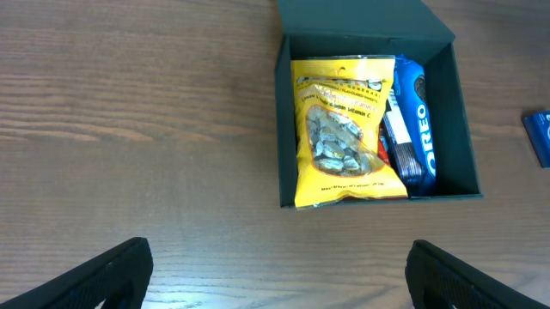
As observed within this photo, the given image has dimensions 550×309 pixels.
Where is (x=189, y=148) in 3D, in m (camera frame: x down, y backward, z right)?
(-0.008, -0.333, -0.104)

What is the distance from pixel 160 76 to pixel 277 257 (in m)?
0.261

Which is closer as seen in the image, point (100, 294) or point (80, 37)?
point (100, 294)

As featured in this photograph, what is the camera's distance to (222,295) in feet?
0.997

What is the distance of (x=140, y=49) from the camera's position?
0.350 metres

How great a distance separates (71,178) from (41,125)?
0.237 ft

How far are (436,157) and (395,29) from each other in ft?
0.525

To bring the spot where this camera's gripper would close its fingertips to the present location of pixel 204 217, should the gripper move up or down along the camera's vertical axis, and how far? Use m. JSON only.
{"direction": "down", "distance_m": 0.038}

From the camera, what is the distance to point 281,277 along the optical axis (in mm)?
316

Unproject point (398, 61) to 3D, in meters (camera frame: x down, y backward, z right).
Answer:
(-0.116, -0.343, 0.150)

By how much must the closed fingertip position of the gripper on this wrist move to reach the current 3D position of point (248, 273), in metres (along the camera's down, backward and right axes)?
(0.099, -0.217, -0.031)

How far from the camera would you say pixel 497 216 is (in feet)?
1.195

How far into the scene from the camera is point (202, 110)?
0.344m

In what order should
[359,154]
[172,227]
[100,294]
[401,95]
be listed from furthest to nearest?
[401,95], [172,227], [359,154], [100,294]

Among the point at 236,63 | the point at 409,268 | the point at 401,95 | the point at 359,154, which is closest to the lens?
the point at 409,268

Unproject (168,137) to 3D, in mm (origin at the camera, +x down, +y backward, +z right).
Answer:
(-21, -332, -130)

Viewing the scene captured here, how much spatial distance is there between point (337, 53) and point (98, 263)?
1.053 ft

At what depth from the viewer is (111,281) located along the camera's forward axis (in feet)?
0.242

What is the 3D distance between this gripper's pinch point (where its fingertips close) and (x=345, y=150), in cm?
18.5

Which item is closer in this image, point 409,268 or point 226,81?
point 409,268

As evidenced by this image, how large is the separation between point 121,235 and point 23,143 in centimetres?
15.3

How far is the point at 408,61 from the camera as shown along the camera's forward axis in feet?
1.121

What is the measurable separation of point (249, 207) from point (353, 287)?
15.3 cm

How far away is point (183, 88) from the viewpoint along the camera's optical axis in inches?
13.64

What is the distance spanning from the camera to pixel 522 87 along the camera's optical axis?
0.413 metres

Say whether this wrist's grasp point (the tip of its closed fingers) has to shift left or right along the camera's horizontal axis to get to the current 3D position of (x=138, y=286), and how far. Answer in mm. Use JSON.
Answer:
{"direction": "left", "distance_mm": 43}

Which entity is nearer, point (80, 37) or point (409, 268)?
point (409, 268)
